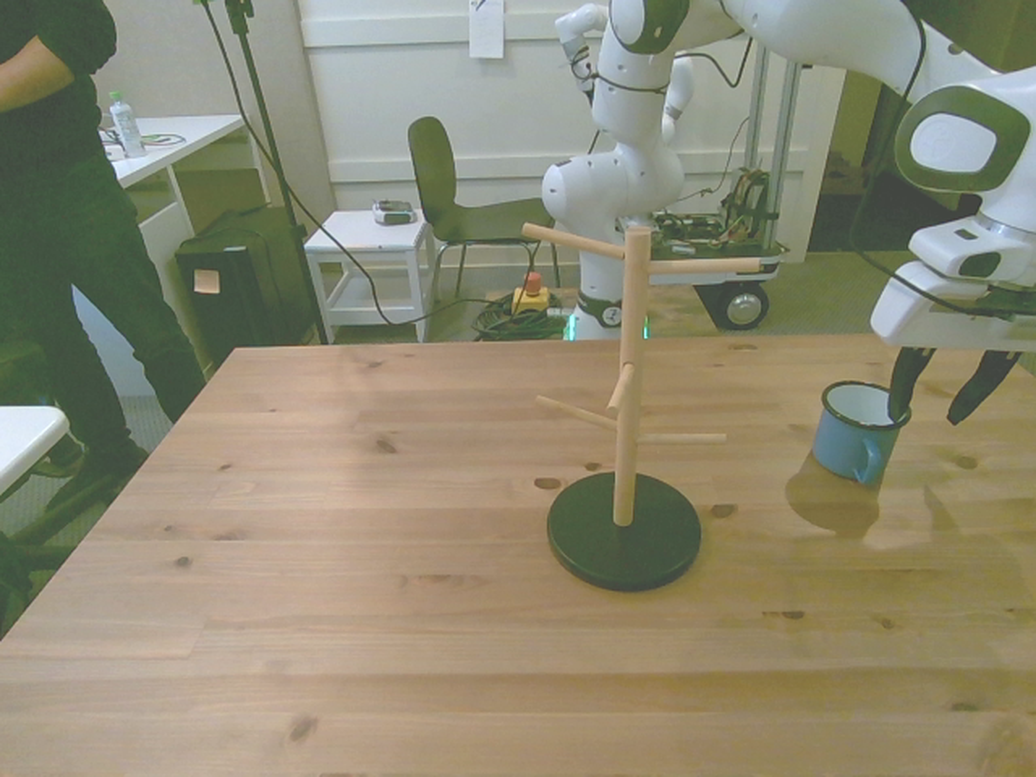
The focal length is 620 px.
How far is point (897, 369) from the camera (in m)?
0.647
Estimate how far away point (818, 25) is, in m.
0.639
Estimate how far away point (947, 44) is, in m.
0.637
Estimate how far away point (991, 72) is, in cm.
61.9
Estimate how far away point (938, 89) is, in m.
0.557
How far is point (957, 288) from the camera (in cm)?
56.2
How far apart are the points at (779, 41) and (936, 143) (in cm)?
20.8
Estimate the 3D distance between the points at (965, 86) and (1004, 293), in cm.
18.5
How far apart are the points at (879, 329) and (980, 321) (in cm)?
8.8
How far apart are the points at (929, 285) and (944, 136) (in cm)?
13.0
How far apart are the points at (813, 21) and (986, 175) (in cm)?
23.9
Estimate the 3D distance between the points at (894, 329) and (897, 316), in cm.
1.4
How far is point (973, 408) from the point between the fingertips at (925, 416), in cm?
4.5
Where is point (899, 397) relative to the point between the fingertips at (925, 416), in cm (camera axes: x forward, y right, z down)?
-3.0, -4.7, -2.2
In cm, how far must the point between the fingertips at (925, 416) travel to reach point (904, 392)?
6.2
